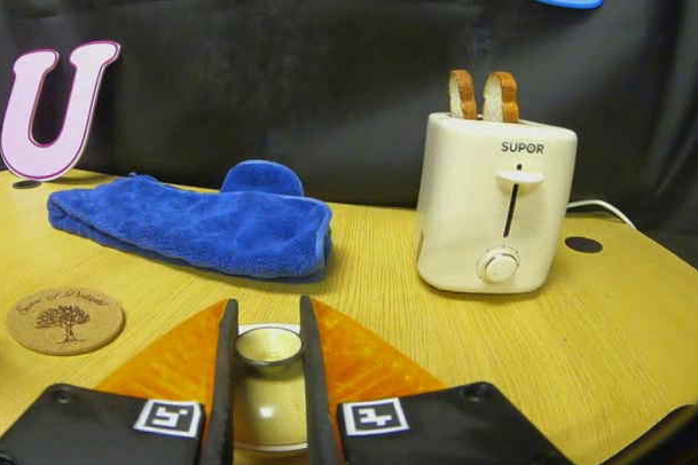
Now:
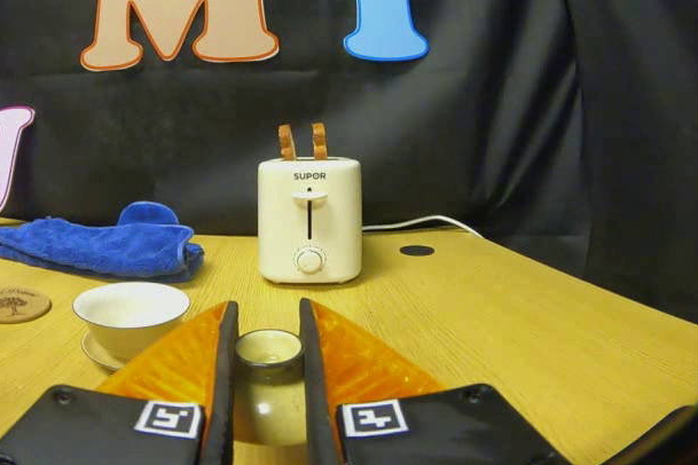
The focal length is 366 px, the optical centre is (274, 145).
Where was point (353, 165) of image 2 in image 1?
[570, 137]
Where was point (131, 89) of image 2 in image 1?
[243, 17]
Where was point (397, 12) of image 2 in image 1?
out of view
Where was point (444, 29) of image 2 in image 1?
out of view
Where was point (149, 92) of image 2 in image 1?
[267, 20]
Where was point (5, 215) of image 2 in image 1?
[81, 168]
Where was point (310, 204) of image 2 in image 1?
[516, 188]
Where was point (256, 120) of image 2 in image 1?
[403, 62]
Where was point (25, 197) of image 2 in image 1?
[106, 147]
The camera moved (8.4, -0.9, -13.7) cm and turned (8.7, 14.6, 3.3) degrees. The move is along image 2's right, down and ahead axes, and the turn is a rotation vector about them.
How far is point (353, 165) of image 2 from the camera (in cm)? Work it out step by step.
Match in image 1: (570, 137)
Lens distortion: too large to triangulate
Depth ≈ 41.8 cm
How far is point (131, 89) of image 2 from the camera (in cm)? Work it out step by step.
Match in image 1: (243, 17)
Lens distortion: too large to triangulate
Depth ≈ 64.9 cm
